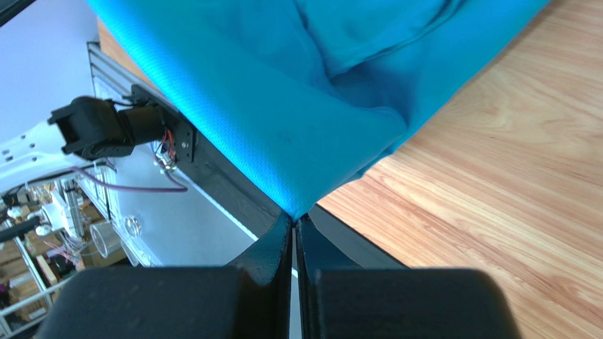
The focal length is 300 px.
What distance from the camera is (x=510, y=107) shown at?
21.3 centimetres

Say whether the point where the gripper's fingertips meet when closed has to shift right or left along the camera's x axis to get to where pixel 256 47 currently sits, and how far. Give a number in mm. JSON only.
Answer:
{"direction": "left", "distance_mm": 30}

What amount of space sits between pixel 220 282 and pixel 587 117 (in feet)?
0.823

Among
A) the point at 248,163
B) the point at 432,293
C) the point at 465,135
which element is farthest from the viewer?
the point at 465,135

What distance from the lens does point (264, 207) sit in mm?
427

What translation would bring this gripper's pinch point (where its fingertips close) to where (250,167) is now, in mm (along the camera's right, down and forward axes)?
(-20, -18, -15)

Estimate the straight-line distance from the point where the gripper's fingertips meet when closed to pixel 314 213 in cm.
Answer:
22.5

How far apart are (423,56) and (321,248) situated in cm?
19.6

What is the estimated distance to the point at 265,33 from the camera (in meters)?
0.230

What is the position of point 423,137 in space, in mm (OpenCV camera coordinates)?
(108, -27, 259)

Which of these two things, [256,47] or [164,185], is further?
[164,185]

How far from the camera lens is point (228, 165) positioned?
452mm

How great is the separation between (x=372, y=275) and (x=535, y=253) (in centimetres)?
27.0

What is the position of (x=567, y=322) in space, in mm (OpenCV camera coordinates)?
(207, 118, 232)

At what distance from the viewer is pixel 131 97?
0.573 m

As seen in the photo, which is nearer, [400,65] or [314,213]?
[400,65]

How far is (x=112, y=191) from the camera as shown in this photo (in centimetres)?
88.7

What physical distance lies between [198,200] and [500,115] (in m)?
0.476

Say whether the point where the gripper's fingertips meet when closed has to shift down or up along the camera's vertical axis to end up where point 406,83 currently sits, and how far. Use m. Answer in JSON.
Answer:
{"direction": "up", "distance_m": 0.085}

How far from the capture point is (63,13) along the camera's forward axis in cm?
57.7

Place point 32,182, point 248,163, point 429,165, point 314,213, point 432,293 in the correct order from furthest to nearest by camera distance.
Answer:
point 32,182 → point 314,213 → point 429,165 → point 248,163 → point 432,293

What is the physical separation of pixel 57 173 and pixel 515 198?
22.47 inches

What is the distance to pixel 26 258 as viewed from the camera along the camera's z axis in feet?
8.443

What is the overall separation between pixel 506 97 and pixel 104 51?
2.299 feet

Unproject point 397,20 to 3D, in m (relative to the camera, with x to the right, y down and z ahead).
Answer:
(0.075, -0.111, 0.226)

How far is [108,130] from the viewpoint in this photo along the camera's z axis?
425mm
